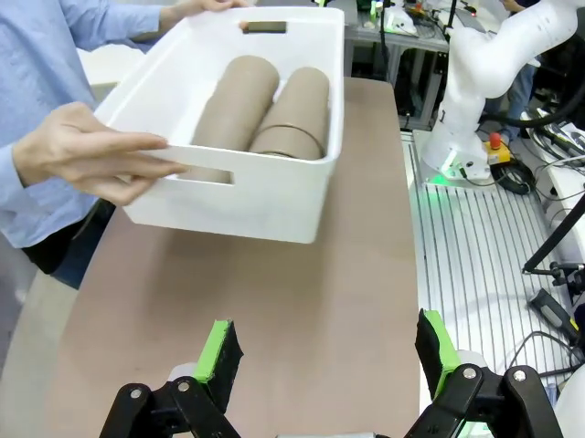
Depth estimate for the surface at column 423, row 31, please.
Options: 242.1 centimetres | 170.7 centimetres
170.7 centimetres
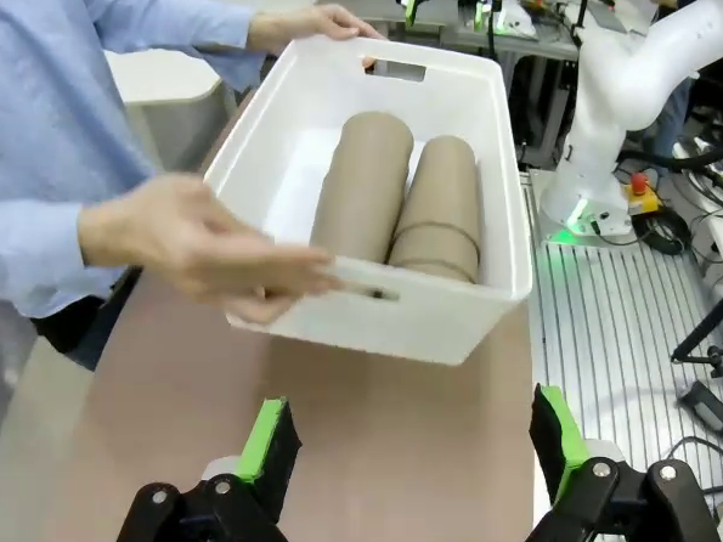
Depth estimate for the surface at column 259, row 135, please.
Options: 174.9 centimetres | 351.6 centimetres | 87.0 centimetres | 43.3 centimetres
43.3 centimetres
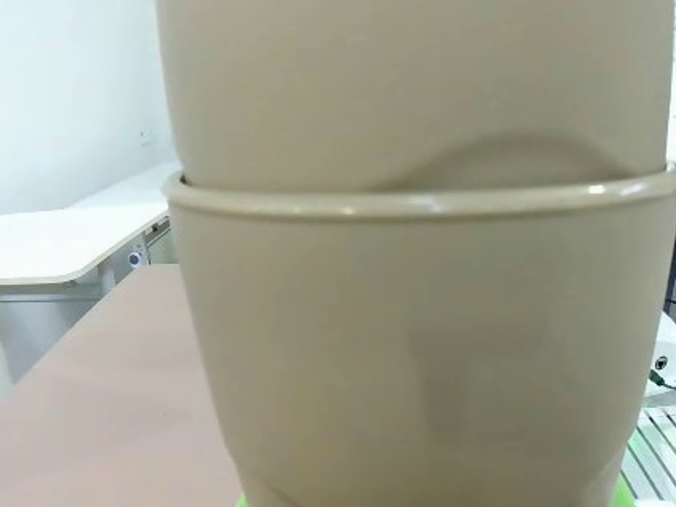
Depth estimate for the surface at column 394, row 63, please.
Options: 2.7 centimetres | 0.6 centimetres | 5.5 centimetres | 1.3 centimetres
5.5 centimetres
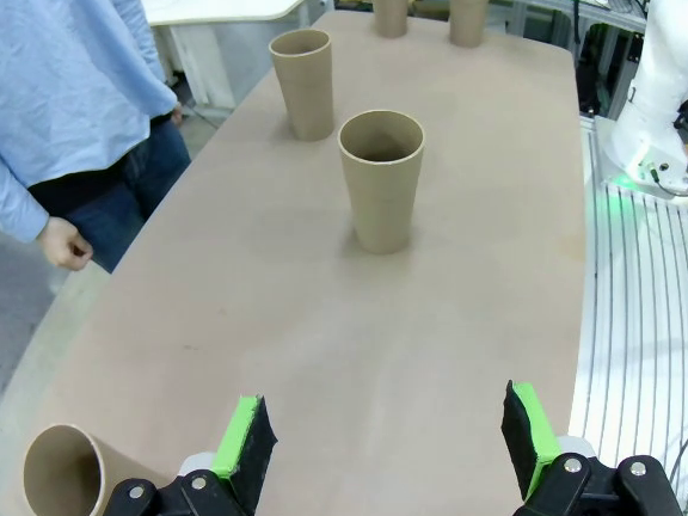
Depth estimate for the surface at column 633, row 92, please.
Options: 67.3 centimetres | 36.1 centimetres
67.3 centimetres
